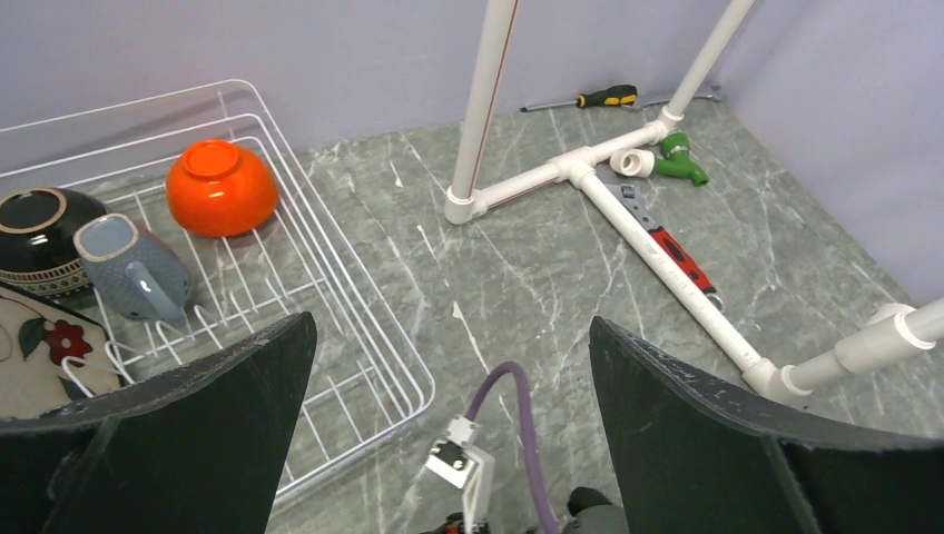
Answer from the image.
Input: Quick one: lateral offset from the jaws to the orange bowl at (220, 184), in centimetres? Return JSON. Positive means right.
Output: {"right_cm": -24.3}
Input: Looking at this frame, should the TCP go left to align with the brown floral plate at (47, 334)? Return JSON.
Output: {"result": true}
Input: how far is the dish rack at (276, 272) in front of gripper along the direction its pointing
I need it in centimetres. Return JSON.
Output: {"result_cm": 24.0}
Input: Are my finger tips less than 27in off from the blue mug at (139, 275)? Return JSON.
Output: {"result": true}
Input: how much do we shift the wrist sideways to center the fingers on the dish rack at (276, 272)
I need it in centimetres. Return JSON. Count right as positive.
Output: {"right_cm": -20.4}
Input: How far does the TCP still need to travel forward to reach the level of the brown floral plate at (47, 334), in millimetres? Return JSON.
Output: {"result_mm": 107}
